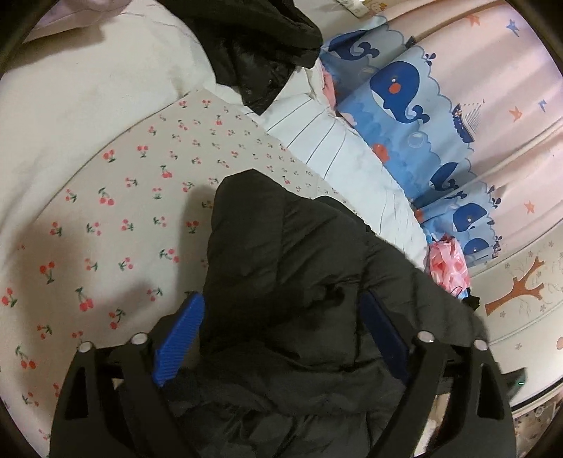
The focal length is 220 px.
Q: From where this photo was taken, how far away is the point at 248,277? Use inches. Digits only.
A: 5.7
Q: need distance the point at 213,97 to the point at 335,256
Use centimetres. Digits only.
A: 31.1
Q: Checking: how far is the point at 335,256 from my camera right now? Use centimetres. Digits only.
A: 16.0
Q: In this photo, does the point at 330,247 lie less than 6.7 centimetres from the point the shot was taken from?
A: No.
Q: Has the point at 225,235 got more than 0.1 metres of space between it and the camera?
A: Yes.
